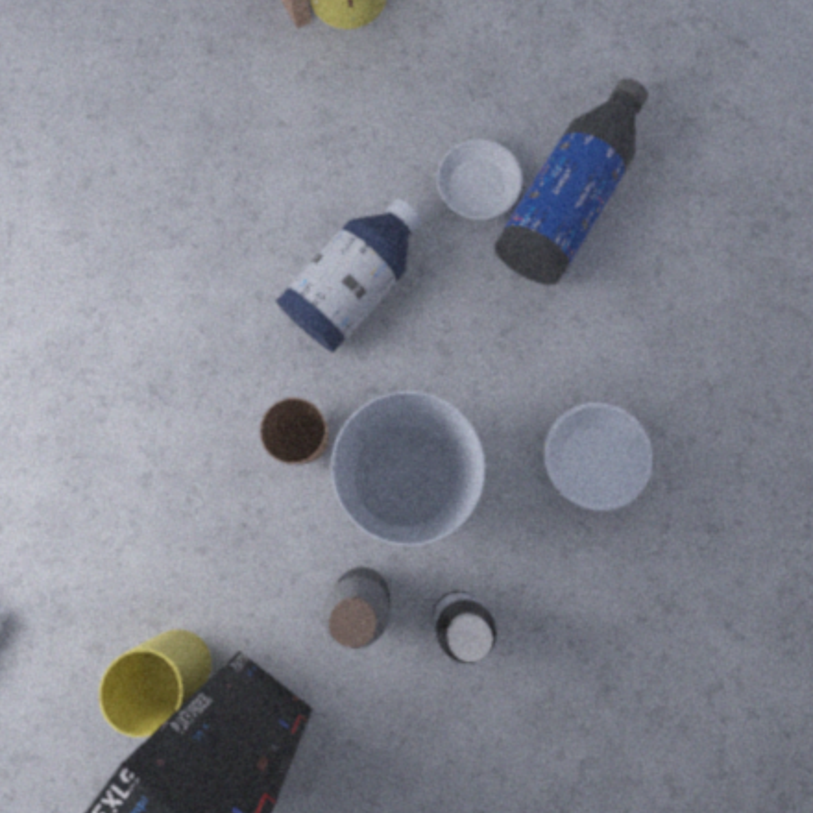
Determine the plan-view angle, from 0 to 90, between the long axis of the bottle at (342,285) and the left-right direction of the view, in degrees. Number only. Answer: 49
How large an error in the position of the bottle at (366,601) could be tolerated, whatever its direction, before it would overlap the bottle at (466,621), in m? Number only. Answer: 0.036
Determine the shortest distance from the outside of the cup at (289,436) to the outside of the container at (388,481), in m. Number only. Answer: 0.019
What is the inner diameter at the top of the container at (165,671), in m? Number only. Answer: 0.056
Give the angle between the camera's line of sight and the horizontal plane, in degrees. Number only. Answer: 82
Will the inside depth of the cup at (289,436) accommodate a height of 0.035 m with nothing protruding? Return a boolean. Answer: true
